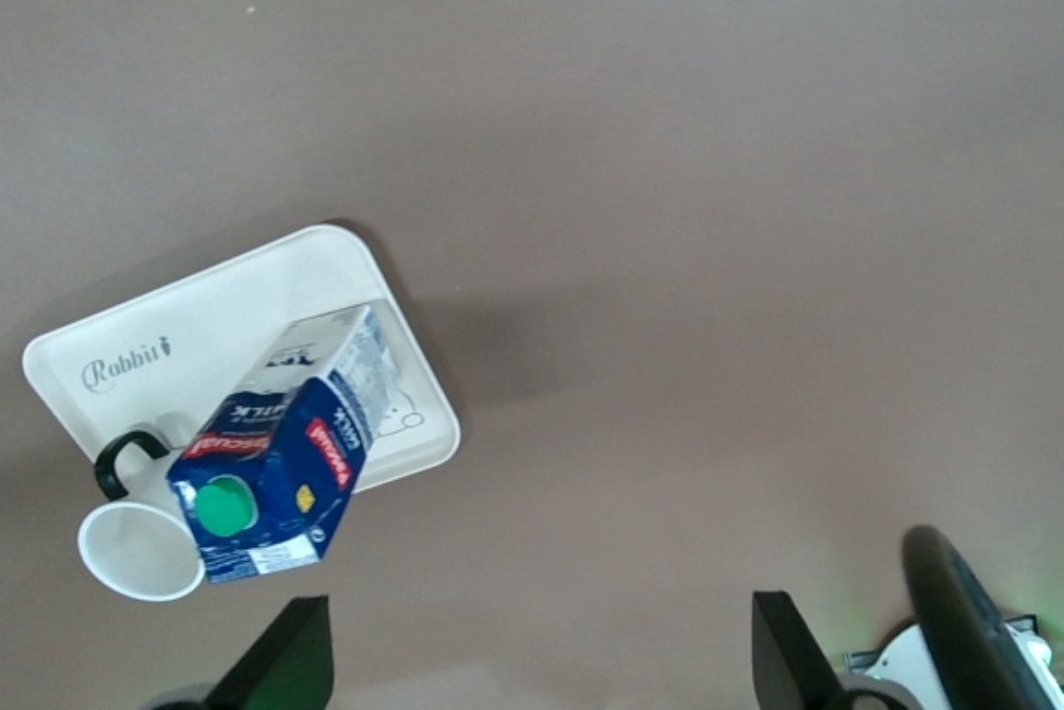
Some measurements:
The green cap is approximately 3 cm in width.
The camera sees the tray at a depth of 57 cm.
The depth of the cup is 58 cm.
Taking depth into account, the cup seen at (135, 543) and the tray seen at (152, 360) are 15 cm apart.
